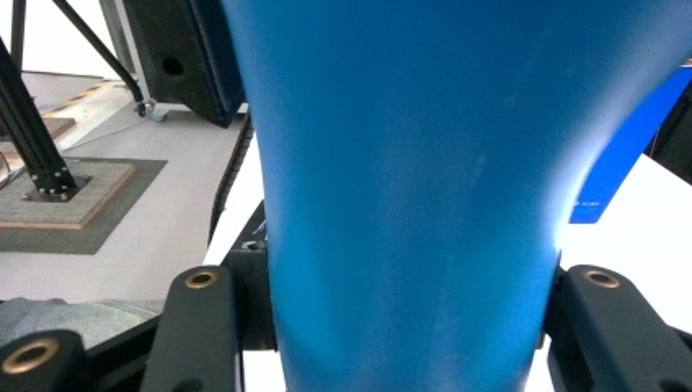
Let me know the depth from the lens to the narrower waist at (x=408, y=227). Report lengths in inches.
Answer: About 2.0 inches.
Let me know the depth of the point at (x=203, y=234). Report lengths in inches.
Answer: About 49.6 inches.
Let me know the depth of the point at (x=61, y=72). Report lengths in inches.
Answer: About 96.8 inches.
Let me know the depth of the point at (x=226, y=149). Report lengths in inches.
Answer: About 68.4 inches.
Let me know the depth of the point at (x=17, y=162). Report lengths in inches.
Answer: About 61.0 inches.
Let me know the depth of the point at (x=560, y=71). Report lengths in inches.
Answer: About 1.6 inches.
